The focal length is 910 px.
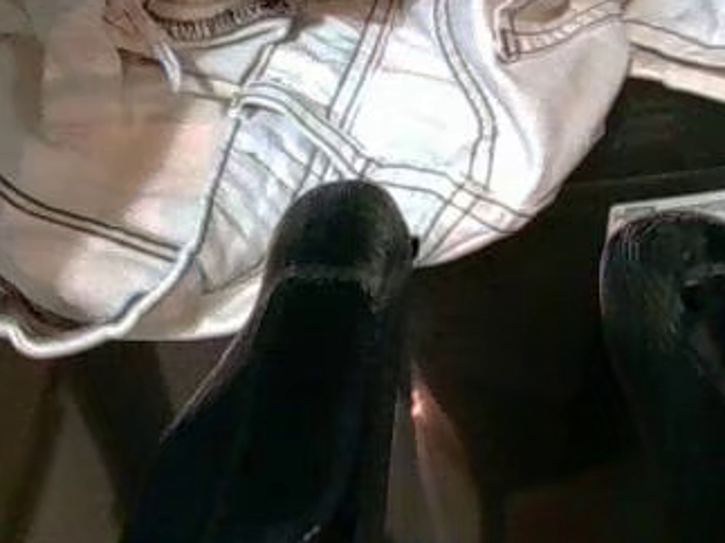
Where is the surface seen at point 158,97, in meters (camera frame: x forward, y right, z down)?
(0.269, -0.060, -0.052)

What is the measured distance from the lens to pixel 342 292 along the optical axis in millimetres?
81

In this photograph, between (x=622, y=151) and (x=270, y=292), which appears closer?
(x=270, y=292)

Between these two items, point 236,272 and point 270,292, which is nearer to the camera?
point 270,292

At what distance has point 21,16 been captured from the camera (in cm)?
23.9

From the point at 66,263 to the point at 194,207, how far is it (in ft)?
0.12

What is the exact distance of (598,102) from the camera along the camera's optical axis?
0.28 m

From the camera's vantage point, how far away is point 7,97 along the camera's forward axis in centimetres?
24.2

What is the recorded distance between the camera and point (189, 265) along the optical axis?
0.792 feet

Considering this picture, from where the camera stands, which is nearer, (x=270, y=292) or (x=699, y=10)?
(x=270, y=292)

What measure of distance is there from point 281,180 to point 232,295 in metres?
0.03

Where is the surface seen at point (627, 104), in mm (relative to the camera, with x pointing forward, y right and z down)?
(302, 91, -58)

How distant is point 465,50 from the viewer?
263 millimetres

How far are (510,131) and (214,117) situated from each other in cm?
8.7

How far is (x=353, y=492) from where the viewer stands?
0.213 ft

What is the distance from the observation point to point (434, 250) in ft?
0.85

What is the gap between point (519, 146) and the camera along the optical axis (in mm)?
259

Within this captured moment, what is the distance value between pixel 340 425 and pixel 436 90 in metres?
0.21

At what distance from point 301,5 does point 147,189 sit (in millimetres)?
71

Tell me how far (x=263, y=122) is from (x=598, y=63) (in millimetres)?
106

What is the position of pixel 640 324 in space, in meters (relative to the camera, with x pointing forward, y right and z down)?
(0.087, 0.027, 0.005)
